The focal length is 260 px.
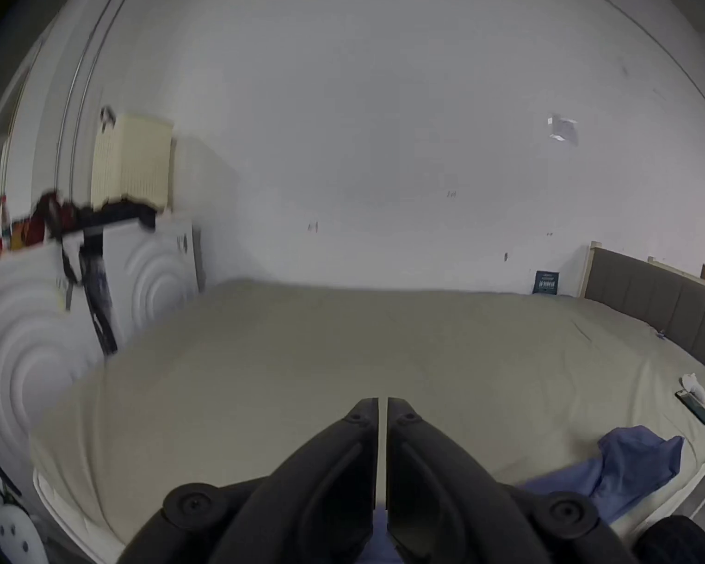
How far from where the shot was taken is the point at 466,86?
3.238 feet

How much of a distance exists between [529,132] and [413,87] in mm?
651

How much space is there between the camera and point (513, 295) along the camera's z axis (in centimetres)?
113.4

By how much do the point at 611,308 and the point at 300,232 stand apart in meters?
1.65

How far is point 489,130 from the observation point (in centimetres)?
104.3

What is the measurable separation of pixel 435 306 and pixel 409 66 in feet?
3.79

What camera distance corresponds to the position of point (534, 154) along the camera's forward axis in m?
1.05

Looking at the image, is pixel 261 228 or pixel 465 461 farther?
pixel 261 228

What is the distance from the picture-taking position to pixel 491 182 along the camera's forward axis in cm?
111.5

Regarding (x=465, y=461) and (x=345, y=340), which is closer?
(x=465, y=461)

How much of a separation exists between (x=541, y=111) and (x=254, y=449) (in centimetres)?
178.7

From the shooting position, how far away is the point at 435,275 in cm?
125.4

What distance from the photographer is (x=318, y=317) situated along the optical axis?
848 mm

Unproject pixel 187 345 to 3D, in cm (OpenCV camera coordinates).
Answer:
(-45.9, 16.8, 62.6)

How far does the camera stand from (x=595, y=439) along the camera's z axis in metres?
0.29

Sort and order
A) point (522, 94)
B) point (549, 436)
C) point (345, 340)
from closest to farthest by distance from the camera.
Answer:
point (549, 436)
point (345, 340)
point (522, 94)

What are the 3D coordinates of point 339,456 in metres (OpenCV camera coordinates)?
(-0.005, 0.053, 0.069)

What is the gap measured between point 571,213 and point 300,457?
5.536 ft

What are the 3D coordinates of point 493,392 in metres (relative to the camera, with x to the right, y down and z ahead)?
(0.302, 0.242, 0.481)

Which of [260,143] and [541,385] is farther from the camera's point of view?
[260,143]

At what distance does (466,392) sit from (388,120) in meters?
1.15

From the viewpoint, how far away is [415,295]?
43.01 inches

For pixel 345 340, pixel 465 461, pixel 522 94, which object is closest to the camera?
pixel 465 461
